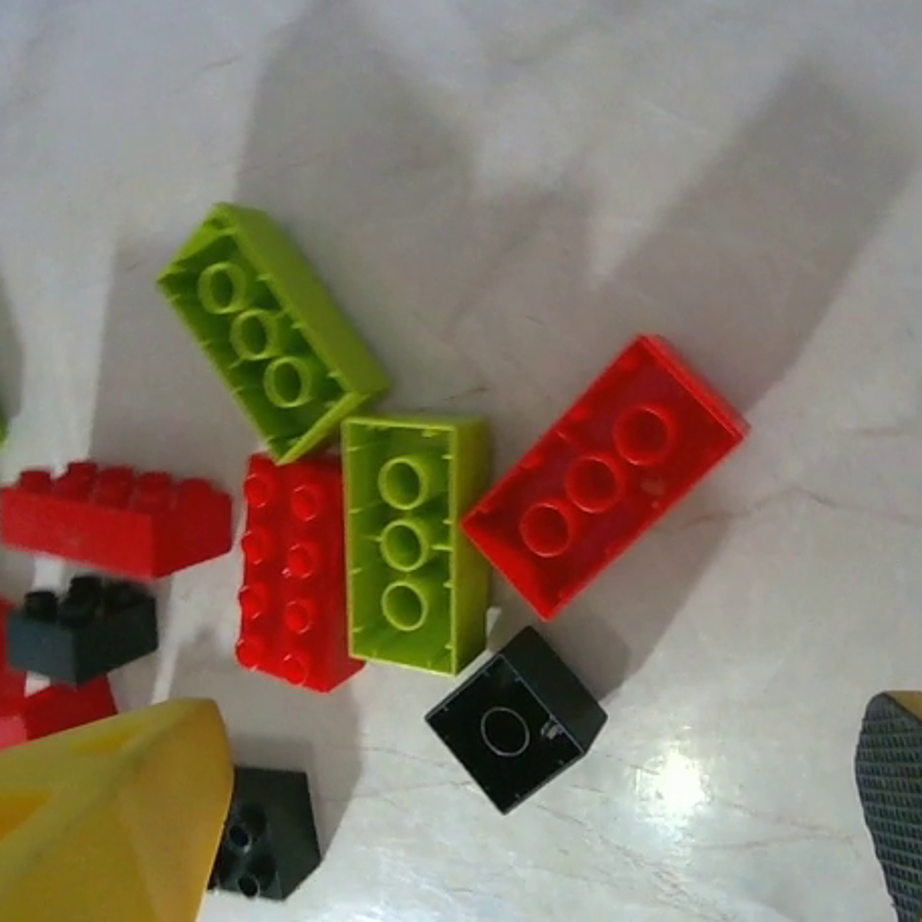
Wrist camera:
required jaw opening for the red brick at (600, 474) - 3.2 centimeters
the red brick at (600, 474) tip-to-tip length - 6.6 centimeters
distance the small black brick at (516, 717) to the green brick at (415, 540) - 5.1 centimeters
